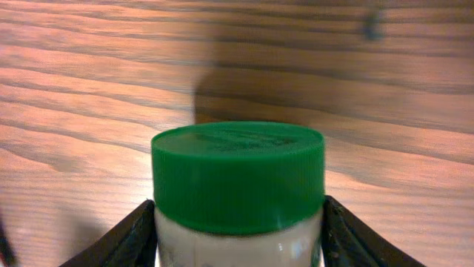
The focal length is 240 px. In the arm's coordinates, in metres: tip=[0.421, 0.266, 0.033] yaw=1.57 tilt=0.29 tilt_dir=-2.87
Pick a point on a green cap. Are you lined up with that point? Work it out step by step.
Green cap: pixel (239, 169)
Spot straight below the gripper: (240, 184)
Gap right in the image ≈ 0.004 m
Gap up in the image ≈ 0.029 m
Image right, in the arm's axes = (cos(yaw), sin(yaw)) = (cos(1.57), sin(1.57)) = (0.001, 1.000)
Image up, in the arm's axes = (-sin(yaw), cos(yaw)) = (-1.000, 0.001)
Move = gap right * image right + gap up * image up = 0.004 * (0.001, 1.000) + 0.029 * (-1.000, 0.001) = (-0.029, 0.004) m
Goal = tip + move = (0.421, 0.266) + (-0.029, 0.004) = (0.392, 0.270) m
Distance to move = sqrt((-0.029)^2 + 0.004^2) = 0.029 m
Lined up (within 0.02 m)? 0.029 >= 0.02, so no
